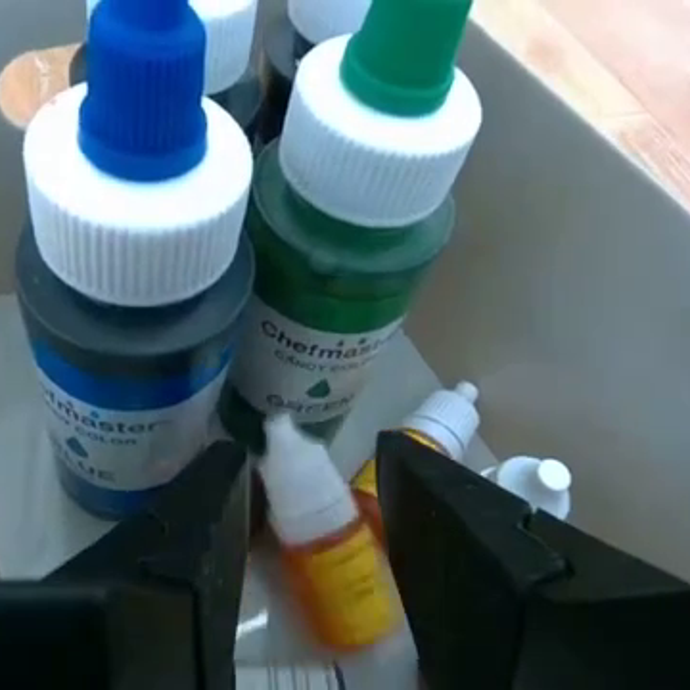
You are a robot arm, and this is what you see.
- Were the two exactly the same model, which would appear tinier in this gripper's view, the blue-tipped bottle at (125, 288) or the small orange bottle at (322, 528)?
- The small orange bottle.
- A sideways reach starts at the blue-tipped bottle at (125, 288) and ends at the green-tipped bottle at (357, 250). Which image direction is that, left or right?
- Right.
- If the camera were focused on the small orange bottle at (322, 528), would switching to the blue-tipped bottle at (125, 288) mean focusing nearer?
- Yes.
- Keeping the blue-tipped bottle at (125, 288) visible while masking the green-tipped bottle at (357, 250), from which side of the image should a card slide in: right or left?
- Right.
